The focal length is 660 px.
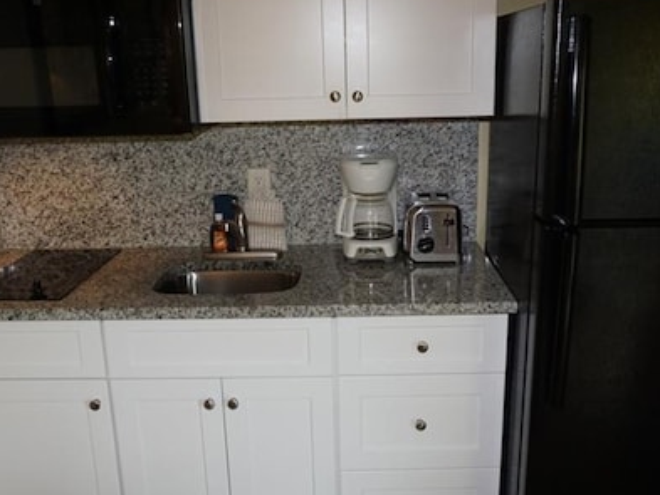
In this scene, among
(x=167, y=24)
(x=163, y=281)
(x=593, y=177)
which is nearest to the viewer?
(x=593, y=177)

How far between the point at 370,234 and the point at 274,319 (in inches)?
20.3

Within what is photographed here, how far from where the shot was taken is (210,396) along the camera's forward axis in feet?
6.04

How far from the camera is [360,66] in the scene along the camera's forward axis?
1.88 metres

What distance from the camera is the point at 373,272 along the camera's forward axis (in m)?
2.03

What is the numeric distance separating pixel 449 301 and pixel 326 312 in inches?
13.0

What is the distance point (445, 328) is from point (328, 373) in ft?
1.14

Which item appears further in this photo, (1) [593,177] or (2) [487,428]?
(2) [487,428]

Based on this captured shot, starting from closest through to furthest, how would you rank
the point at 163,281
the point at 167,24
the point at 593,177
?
the point at 593,177 → the point at 167,24 → the point at 163,281

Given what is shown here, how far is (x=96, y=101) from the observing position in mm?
1818

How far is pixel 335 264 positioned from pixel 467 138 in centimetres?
63

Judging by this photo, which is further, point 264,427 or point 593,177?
point 264,427

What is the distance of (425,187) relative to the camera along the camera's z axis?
89.5 inches

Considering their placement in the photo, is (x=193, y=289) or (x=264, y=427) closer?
(x=264, y=427)

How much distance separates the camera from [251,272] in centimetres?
223

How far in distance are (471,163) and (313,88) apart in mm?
661

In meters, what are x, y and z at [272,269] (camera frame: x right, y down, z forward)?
(-0.19, 0.07, 2.22)

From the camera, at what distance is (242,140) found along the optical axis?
2265 millimetres

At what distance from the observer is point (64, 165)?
230cm

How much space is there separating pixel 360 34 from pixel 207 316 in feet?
2.89

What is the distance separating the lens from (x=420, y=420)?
1.85 meters

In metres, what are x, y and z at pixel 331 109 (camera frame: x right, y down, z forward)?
(0.01, -0.39, 1.91)

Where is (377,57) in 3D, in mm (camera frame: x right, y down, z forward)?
(133, -532, 1869)
